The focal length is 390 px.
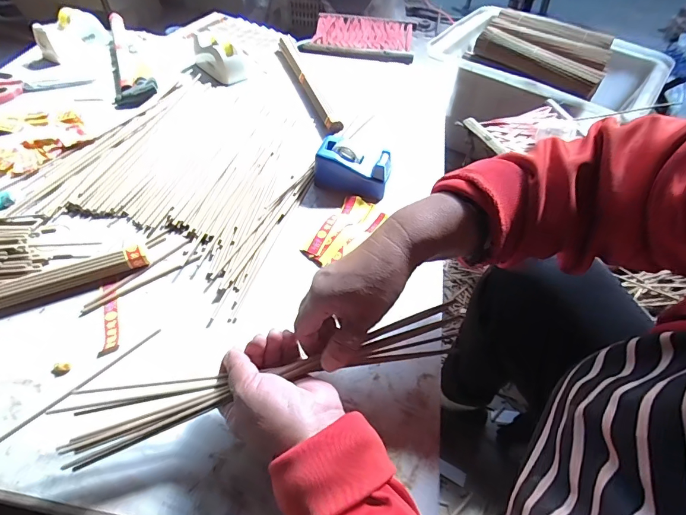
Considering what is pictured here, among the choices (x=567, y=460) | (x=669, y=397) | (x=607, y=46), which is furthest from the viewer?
(x=607, y=46)

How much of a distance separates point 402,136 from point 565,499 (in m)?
1.178

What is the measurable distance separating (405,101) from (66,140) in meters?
0.897

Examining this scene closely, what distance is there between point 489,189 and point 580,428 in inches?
6.54

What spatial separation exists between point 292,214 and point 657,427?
0.400m

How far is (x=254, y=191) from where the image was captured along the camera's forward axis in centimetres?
51.6

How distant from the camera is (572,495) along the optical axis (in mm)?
209

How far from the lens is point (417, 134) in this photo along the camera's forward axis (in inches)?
49.34

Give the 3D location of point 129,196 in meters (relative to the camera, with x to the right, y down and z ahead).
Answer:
(-0.276, -0.079, 0.502)

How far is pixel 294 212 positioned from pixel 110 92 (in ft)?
1.403

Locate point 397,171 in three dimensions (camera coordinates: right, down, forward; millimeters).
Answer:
(192, -301, 1356)

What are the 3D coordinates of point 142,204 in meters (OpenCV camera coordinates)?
(-0.254, -0.067, 0.493)

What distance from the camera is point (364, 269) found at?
29.2 centimetres

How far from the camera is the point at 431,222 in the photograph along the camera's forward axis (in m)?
0.296

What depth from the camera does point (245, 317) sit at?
0.404 metres

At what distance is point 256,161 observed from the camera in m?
0.546

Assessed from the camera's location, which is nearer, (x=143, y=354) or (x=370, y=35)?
(x=143, y=354)

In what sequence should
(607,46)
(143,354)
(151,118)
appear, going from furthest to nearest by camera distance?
(607,46) → (151,118) → (143,354)

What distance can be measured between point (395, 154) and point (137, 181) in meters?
0.946

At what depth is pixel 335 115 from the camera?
4.026 ft

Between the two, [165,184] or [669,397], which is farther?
[165,184]

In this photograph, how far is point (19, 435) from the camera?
13.00 inches

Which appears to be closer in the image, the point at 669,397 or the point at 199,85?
the point at 669,397
